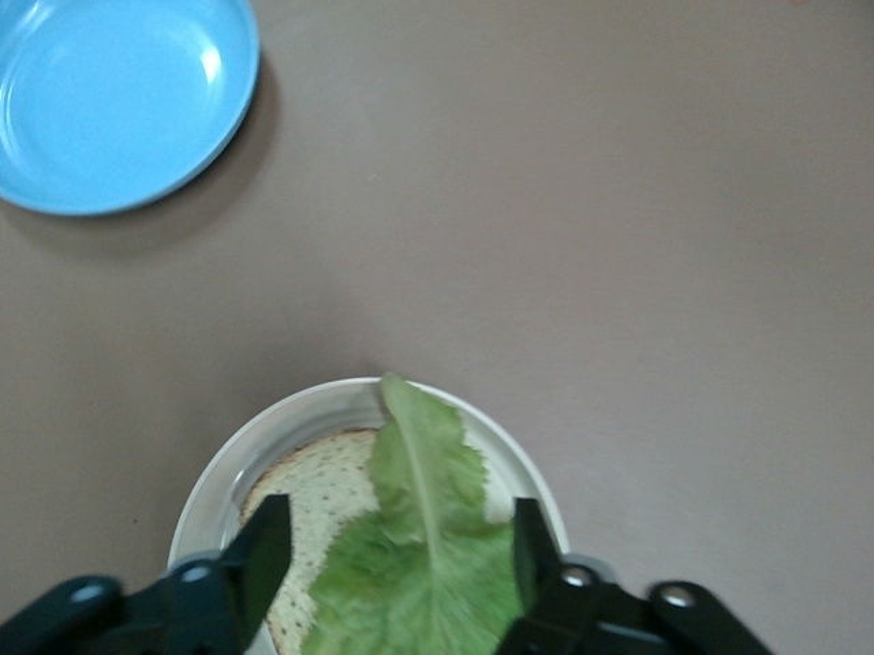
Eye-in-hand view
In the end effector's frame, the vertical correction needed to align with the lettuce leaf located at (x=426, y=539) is 5 centimeters down.
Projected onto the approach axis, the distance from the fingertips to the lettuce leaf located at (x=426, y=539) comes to 9 centimeters.
